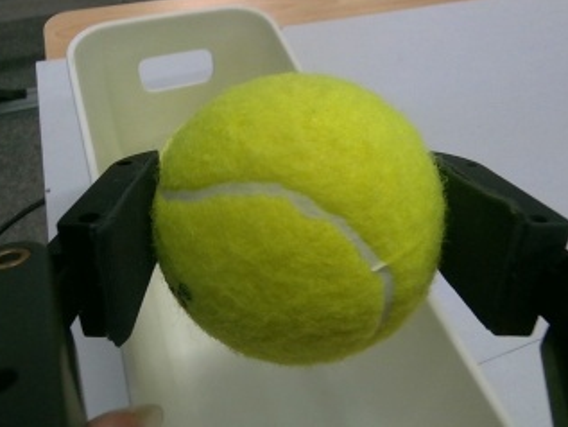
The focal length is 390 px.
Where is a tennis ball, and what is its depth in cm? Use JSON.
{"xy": [300, 198], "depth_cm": 7.5}
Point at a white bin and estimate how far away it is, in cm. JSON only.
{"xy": [411, 383], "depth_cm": 13.8}
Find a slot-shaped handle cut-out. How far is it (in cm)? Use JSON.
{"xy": [176, 70], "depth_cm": 30.9}
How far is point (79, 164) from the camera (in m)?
0.252
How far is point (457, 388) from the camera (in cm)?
11.5
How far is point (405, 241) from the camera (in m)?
0.079
